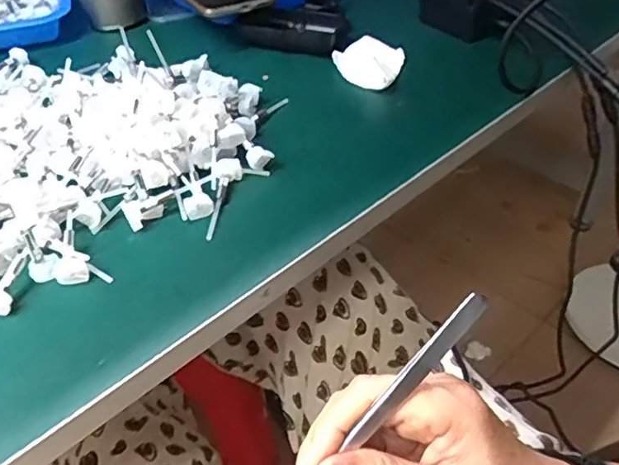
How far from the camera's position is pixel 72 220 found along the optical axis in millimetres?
370

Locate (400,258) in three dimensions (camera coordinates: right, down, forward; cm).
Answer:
(21.2, 6.1, 131.9)

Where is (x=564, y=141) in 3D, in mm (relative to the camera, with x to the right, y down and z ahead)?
(540, -192, 1198)

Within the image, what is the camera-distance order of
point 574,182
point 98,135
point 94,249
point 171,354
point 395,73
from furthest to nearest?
point 574,182, point 395,73, point 98,135, point 94,249, point 171,354

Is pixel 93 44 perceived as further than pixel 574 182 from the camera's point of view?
No

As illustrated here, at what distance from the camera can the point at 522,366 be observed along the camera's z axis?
3.944 feet

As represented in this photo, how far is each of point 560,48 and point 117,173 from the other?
384 millimetres

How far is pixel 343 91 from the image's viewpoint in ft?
1.664

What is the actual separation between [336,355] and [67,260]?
0.815ft

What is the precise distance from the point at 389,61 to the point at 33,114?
302 millimetres

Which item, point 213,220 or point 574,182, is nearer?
point 213,220

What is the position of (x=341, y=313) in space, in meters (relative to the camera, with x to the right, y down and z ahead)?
(0.028, 0.072, 0.510)

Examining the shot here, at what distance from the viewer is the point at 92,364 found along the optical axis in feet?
1.000

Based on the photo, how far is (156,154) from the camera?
402mm

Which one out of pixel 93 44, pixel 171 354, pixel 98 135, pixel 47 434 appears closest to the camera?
pixel 47 434

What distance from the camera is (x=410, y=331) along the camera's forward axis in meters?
0.508

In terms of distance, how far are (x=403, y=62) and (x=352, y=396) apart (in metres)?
0.361

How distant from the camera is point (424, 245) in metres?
1.299

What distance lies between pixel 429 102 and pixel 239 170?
0.183 metres

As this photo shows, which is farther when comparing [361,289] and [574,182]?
[574,182]

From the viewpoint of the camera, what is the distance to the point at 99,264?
0.354 meters

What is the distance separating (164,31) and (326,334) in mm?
401

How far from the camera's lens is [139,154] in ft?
1.316
